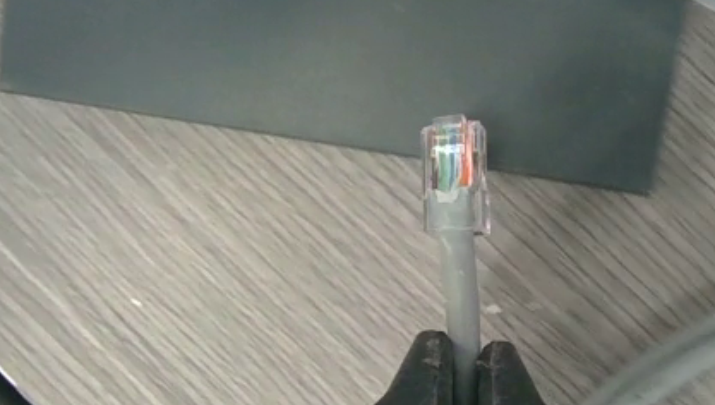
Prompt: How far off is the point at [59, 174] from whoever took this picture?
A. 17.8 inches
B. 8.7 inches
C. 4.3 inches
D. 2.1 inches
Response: B.

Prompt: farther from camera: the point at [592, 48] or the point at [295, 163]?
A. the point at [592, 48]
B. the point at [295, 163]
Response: B.

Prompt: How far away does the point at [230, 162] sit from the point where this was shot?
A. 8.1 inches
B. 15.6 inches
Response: A.

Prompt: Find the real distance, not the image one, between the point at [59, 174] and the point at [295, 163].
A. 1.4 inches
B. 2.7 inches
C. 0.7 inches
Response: B.

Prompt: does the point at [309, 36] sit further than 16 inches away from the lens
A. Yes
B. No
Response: B.

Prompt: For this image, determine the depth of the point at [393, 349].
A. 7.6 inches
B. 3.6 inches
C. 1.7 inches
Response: A.

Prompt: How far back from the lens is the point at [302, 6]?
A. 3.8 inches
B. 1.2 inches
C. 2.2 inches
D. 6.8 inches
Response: D.

